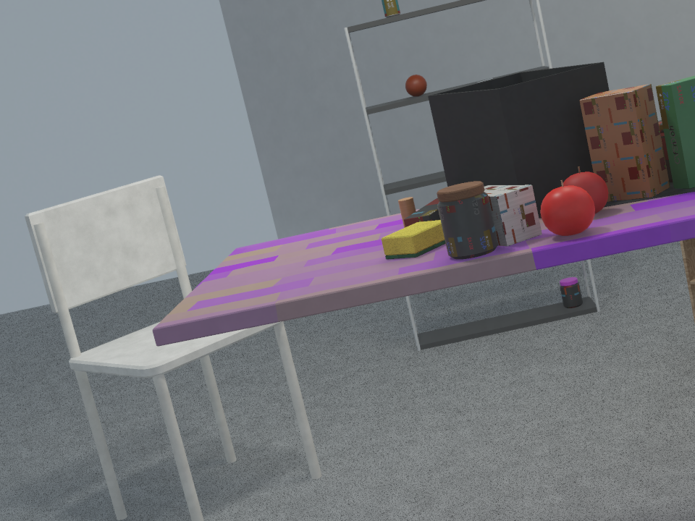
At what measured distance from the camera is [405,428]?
10.558ft

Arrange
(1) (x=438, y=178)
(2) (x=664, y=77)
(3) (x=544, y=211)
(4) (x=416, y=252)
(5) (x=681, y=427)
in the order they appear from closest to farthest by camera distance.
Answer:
(3) (x=544, y=211) < (4) (x=416, y=252) < (5) (x=681, y=427) < (1) (x=438, y=178) < (2) (x=664, y=77)

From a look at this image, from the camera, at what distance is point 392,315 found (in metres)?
4.577

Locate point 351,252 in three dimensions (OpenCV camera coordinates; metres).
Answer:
(0.007, -0.014, 1.966)

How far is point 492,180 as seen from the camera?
1958mm

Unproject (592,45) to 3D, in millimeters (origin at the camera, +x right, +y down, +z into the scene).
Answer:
(1122, -986, 5189)

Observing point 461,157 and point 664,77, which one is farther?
point 664,77

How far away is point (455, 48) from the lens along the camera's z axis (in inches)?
227.42

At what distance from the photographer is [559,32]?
5.295 metres

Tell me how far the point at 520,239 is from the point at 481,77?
4113mm

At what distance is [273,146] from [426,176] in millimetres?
3199

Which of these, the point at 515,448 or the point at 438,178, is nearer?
the point at 515,448

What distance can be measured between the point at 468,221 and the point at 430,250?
158 millimetres

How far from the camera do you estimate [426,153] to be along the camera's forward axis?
6135 millimetres

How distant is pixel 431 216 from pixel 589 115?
313 millimetres

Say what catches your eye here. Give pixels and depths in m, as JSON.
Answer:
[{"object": "box", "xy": [625, 142], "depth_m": 1.812}]

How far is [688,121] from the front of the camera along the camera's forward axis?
70.68 inches

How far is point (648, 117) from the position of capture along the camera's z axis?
1815 millimetres
